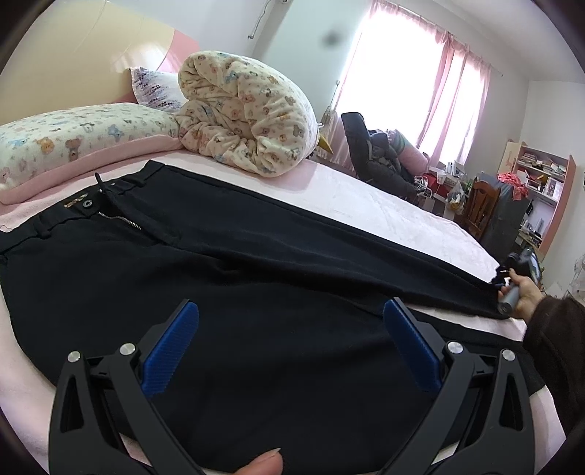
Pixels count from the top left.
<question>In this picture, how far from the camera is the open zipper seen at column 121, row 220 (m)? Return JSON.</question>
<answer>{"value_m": 0.217}</answer>
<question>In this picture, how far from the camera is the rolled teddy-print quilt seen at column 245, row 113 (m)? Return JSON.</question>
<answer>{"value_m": 0.549}</answer>
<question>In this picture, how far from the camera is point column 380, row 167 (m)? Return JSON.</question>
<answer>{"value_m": 1.471}</answer>
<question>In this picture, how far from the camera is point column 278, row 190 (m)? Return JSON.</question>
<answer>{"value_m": 0.551}</answer>
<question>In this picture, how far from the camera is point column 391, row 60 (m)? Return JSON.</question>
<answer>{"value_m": 1.623}</answer>
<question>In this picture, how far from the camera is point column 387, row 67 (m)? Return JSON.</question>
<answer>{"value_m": 1.671}</answer>
